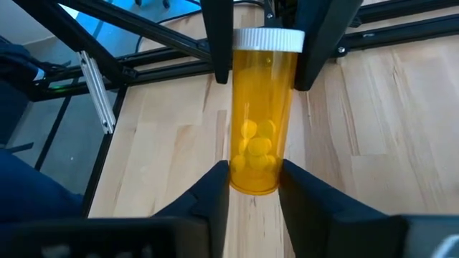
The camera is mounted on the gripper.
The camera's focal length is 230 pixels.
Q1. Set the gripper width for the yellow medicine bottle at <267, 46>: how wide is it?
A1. 2.2 cm.

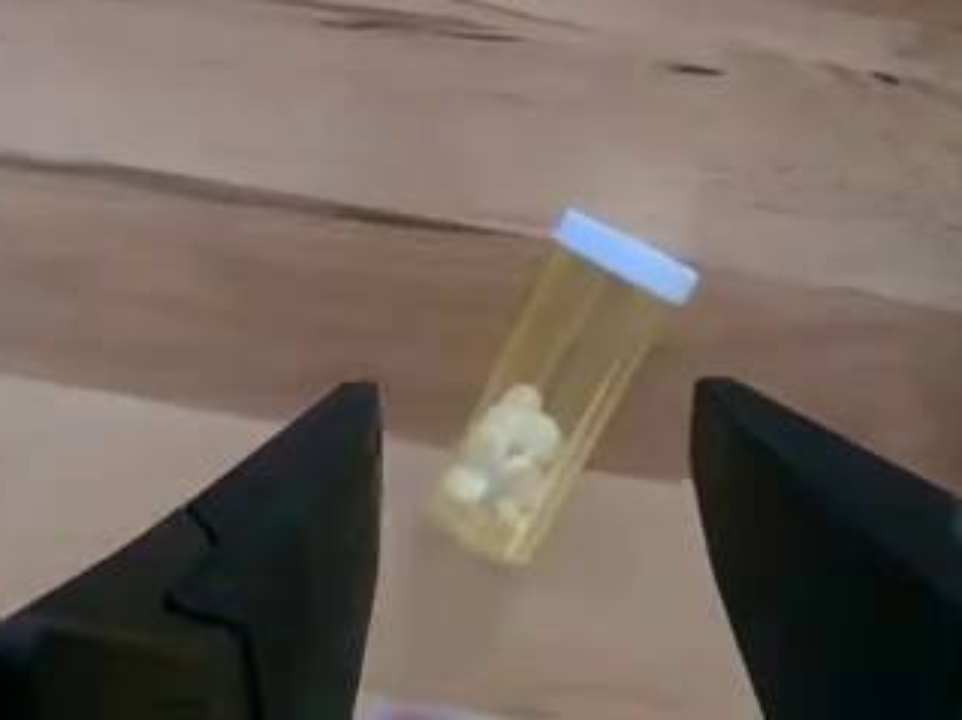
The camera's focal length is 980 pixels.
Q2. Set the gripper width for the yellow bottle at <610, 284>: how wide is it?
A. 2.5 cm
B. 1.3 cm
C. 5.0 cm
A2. A

